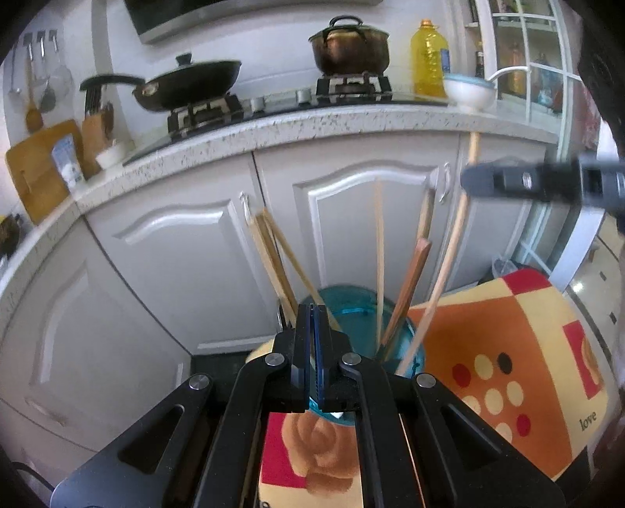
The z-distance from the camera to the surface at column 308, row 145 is 40 cm.
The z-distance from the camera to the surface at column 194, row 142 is 35 cm.
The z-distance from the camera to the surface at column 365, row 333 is 23 cm.
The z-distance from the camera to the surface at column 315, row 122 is 35 cm.
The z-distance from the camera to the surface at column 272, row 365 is 8 cm.
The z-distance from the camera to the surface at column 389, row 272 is 65 cm.
